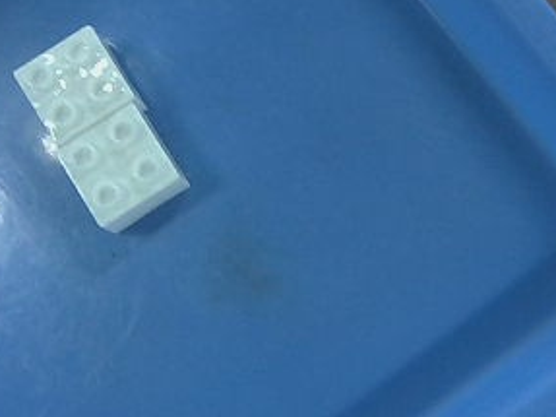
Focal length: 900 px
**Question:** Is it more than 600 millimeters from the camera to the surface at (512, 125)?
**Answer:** Nope

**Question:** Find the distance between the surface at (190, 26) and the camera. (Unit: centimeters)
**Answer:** Around 33.0 centimeters

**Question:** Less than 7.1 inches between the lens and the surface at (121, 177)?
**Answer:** Nope

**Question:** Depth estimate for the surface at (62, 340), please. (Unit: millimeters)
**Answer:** Around 318 millimeters

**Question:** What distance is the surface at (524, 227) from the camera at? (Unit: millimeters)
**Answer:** Around 308 millimeters

